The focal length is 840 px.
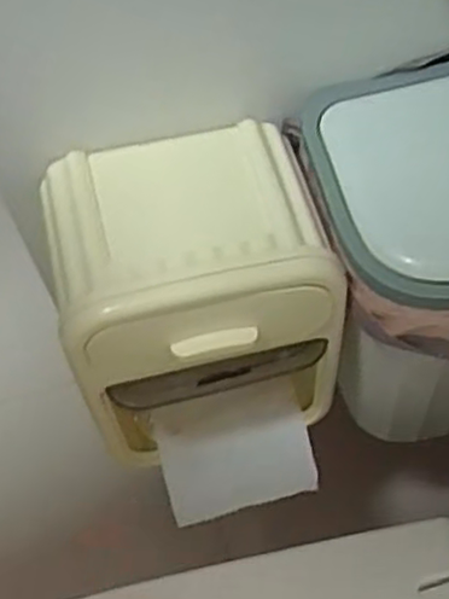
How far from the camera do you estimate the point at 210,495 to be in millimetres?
589

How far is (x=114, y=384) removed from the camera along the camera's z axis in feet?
1.637

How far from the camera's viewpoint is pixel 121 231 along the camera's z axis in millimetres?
475

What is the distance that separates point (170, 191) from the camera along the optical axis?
49.3 cm

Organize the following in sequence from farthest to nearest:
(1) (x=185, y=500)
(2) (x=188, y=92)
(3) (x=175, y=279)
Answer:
1. (1) (x=185, y=500)
2. (2) (x=188, y=92)
3. (3) (x=175, y=279)

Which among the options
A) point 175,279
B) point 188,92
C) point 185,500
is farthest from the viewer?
point 185,500

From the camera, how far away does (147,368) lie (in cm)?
49.1

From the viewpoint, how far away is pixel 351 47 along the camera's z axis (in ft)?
1.640

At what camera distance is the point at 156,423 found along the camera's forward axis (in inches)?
24.52

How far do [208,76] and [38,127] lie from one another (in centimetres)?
9.8

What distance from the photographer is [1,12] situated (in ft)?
1.419

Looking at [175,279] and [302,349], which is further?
[302,349]

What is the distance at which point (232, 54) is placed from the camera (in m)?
0.484

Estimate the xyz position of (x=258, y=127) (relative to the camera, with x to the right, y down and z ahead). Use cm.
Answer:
(2.2, -10.2, 52.3)

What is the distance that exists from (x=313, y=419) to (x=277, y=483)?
0.057 metres

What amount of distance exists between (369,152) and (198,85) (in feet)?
0.359

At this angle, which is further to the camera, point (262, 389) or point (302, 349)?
point (262, 389)

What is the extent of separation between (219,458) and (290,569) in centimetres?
14.2

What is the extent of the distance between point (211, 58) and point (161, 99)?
0.038 m

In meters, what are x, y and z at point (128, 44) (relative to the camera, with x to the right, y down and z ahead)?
(-0.049, -0.132, 0.467)

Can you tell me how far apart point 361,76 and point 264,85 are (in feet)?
0.199

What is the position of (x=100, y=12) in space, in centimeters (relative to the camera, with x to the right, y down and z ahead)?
(-6.0, -14.0, 44.6)

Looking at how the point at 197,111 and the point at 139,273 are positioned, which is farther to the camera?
the point at 197,111
